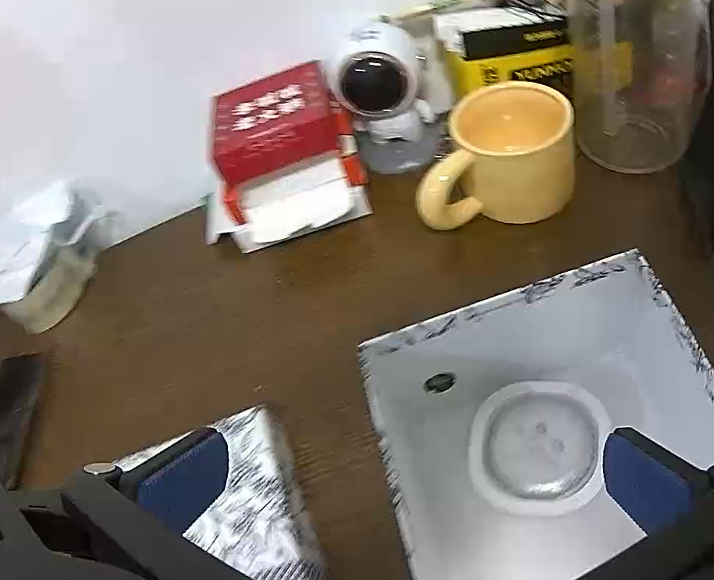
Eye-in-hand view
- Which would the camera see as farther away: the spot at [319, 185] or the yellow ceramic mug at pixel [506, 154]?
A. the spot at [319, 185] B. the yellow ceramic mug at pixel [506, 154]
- A
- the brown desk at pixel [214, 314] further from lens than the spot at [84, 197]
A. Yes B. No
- B
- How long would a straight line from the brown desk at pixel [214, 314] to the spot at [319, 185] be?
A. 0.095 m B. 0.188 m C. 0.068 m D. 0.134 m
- D
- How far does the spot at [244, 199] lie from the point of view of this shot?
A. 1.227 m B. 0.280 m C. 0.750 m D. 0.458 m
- D
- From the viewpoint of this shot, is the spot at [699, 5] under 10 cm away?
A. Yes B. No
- B
